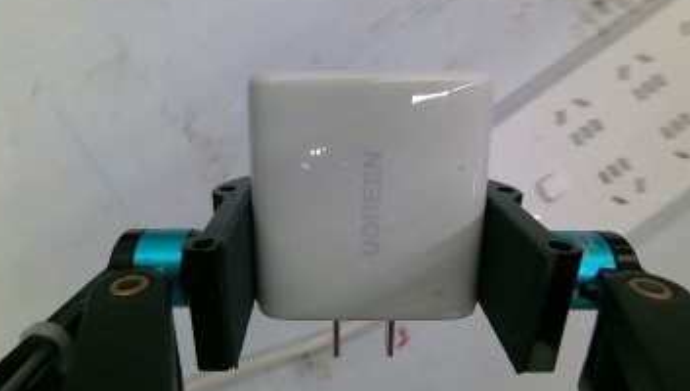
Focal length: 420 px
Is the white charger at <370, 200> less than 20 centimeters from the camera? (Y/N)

Y

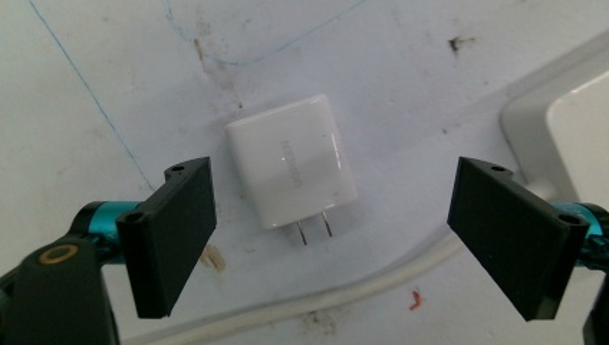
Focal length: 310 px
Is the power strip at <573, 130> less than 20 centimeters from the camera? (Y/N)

Y

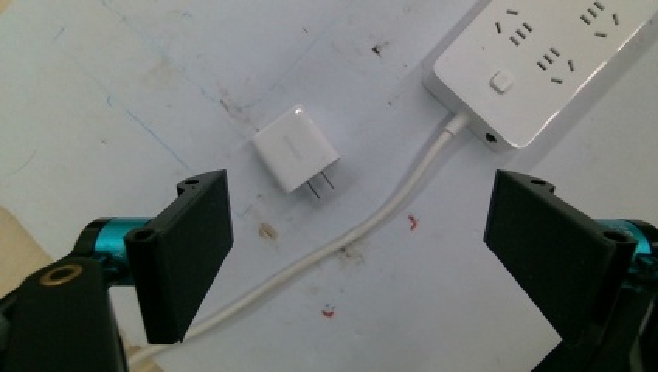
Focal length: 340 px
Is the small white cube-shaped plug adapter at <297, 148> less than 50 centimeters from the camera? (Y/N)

Y

